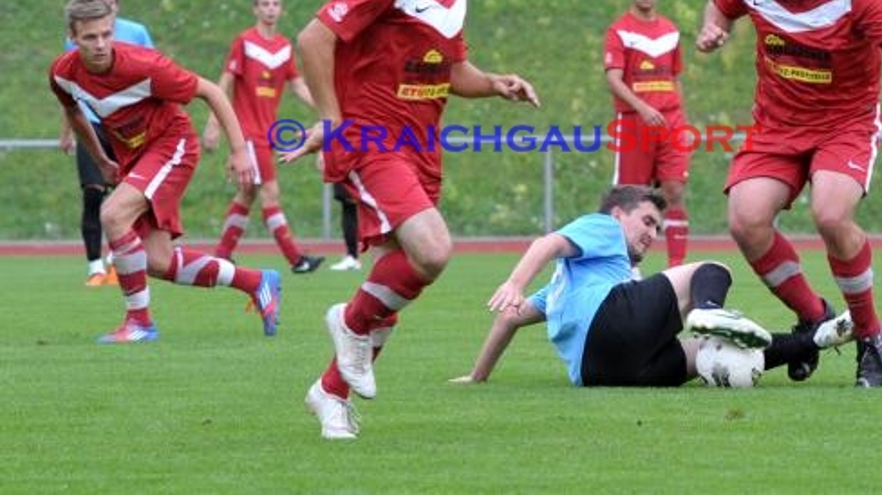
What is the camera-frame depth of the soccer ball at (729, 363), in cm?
1823.4
